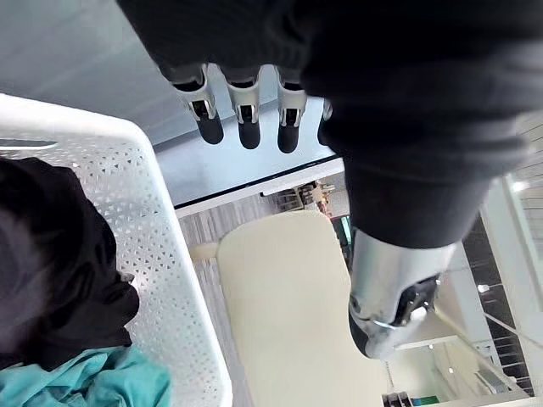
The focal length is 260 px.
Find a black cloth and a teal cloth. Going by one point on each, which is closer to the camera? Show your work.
Black cloth: at (66, 304), depth ≈ 21.1 cm
Teal cloth: at (110, 376), depth ≈ 24.5 cm
Compare the depths: 21.1 < 24.5
Closer: black cloth
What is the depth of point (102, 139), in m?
0.22
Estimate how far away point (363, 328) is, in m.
0.09
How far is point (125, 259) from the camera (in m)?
0.28
